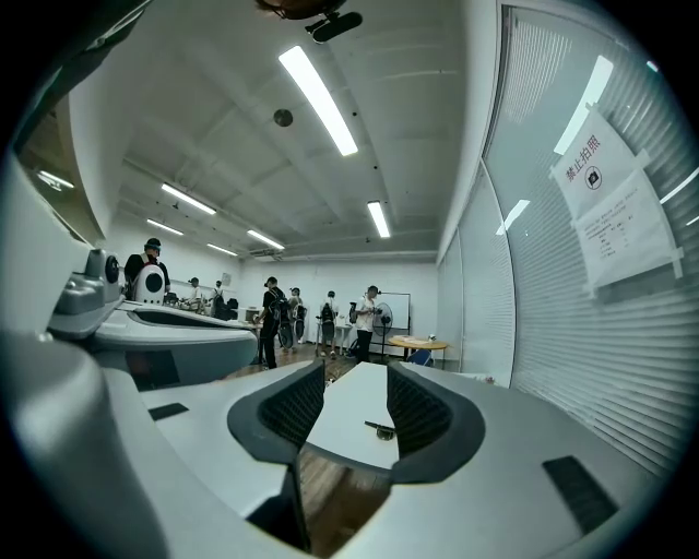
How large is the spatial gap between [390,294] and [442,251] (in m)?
1.680

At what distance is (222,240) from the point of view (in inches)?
213.23

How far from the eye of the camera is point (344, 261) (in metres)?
5.231

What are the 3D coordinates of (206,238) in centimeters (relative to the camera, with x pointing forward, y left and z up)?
(498.9, 550.8, 162.9)

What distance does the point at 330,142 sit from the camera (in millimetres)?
2225

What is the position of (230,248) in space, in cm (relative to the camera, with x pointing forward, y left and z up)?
(579.0, 492.3, 134.4)

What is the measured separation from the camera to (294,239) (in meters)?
5.954

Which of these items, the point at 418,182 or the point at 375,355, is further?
the point at 375,355

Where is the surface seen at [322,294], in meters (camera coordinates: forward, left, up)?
(5.261, 0.941, -0.419)

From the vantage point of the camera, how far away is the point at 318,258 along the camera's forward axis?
5.196 metres

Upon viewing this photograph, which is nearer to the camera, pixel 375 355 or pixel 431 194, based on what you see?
pixel 431 194

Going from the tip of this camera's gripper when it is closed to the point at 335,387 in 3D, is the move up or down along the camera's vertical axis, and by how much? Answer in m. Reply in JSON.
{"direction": "down", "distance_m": 0.537}

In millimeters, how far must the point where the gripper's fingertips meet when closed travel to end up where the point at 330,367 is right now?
3591

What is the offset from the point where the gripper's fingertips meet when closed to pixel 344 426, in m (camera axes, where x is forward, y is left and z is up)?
(0.384, 0.020, -0.480)

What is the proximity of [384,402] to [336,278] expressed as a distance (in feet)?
15.053

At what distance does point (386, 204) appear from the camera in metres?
3.730

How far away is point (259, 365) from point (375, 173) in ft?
14.300

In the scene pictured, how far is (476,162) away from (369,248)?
12.487 ft

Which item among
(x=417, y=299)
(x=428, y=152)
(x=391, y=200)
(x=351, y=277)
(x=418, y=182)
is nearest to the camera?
(x=428, y=152)

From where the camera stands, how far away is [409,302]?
398.5 cm

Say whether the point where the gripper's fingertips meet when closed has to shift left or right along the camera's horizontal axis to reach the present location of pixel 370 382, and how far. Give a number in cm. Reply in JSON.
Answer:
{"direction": "right", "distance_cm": 12.3}

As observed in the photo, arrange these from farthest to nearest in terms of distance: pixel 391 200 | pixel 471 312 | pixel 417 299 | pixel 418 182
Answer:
pixel 417 299
pixel 391 200
pixel 418 182
pixel 471 312

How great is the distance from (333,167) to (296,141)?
836mm

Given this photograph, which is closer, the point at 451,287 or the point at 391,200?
the point at 451,287

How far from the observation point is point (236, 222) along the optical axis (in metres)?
4.453

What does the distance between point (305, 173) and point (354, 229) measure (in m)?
2.356

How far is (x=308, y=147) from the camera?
2333 millimetres
